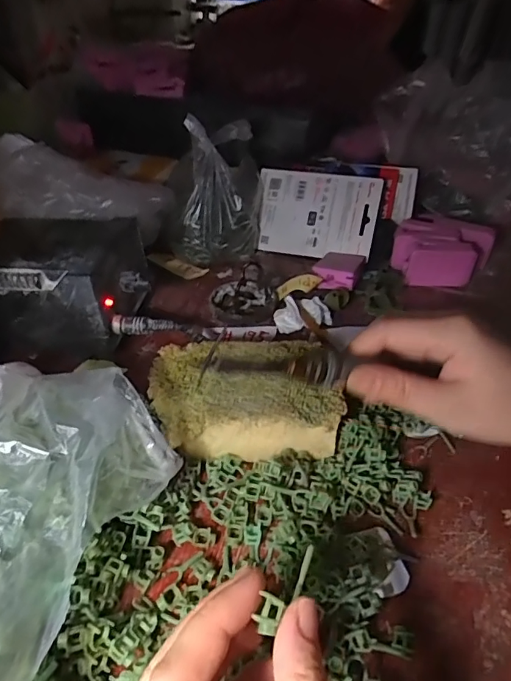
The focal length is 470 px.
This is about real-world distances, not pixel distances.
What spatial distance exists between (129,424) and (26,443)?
0.175ft

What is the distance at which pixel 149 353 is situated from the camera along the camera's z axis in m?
0.441

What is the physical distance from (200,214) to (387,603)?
0.430 m

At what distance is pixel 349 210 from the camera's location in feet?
1.910

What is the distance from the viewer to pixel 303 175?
0.589 metres

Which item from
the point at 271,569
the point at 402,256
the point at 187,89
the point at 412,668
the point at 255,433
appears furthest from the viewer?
the point at 187,89

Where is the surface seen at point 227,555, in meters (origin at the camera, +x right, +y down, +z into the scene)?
(-0.017, 0.131, 0.288)

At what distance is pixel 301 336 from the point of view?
0.471 meters

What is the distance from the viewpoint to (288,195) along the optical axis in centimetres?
59.2

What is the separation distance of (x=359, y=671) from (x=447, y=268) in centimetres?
42.7

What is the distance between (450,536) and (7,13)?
5.668ft

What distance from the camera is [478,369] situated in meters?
0.262

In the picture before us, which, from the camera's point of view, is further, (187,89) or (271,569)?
(187,89)

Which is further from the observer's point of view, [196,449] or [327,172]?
[327,172]

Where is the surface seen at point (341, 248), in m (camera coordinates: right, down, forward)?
(0.105, -0.112, 0.577)

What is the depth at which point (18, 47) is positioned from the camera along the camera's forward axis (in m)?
1.424

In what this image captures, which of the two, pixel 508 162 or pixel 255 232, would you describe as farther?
pixel 508 162

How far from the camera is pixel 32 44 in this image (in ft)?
4.576

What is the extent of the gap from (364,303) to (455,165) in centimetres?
31.0

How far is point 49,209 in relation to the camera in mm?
477

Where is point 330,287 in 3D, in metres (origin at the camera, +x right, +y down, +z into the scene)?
(0.082, -0.059, 0.519)

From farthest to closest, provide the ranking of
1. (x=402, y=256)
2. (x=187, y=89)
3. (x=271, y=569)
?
(x=187, y=89) → (x=402, y=256) → (x=271, y=569)

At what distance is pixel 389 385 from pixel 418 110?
0.531m
